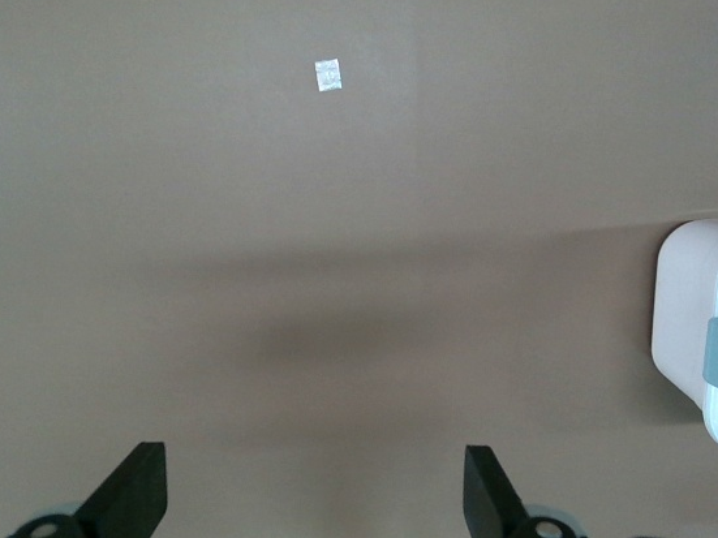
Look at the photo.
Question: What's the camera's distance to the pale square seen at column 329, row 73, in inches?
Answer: 20.3 in

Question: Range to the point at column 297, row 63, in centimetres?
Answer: 51.0 cm

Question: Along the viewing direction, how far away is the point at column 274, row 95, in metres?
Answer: 0.517 m

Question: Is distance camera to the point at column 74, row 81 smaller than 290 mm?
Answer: No

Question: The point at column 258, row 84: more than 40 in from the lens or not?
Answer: No

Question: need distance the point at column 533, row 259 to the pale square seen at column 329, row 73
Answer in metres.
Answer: 0.304 m

